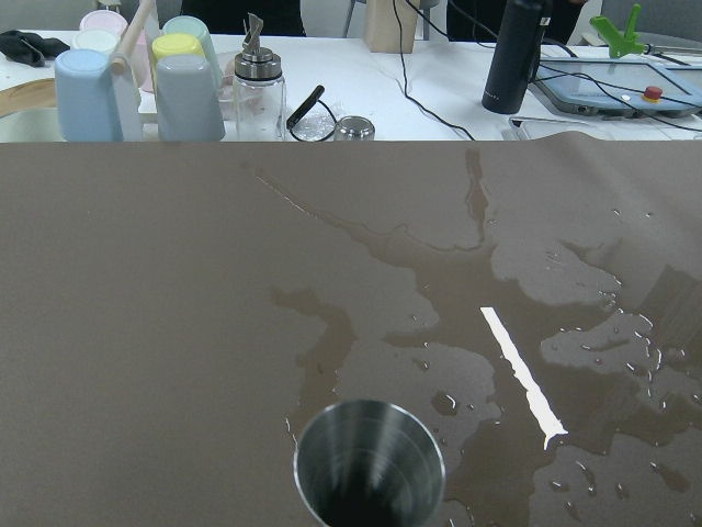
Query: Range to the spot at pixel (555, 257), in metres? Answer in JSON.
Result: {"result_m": 0.437}
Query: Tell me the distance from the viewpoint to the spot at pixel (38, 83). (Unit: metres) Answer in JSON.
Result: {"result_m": 0.820}
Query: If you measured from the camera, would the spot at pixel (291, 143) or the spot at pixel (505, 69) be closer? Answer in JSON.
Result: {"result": "spot at pixel (291, 143)"}
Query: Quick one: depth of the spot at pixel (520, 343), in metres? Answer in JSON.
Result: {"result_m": 0.359}
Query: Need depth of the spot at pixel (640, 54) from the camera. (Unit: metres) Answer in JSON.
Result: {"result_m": 1.226}
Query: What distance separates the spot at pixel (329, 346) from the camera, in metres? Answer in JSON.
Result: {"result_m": 0.342}
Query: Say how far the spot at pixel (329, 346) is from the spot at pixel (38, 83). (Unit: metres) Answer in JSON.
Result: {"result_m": 0.768}
